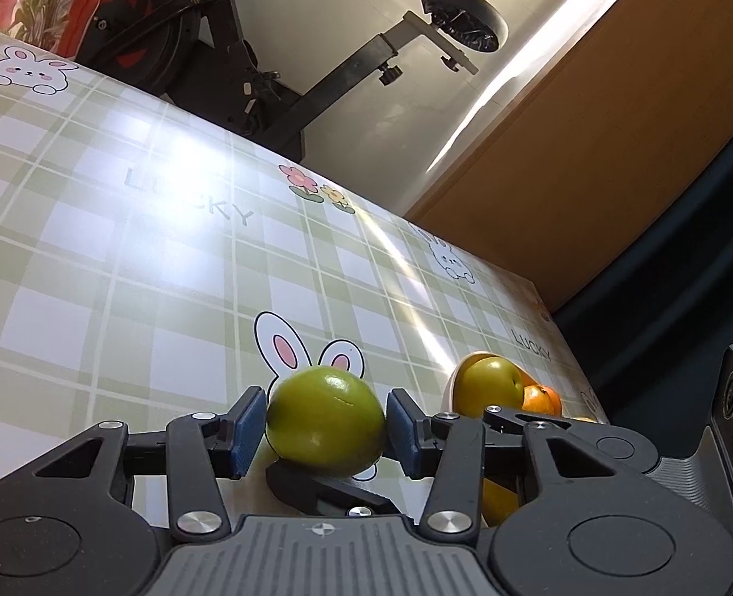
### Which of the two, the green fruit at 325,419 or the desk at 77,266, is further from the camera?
The farther one is the desk.

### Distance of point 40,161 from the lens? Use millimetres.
The camera is 173 millimetres from point 40,161.

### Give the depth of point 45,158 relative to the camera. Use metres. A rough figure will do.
Roughly 0.18 metres from the viewpoint.

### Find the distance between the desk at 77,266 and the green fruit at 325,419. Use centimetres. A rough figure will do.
I get 13 centimetres.

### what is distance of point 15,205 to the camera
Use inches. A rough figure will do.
6 inches from the camera.

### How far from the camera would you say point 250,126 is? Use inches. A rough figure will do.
I'd estimate 36 inches.

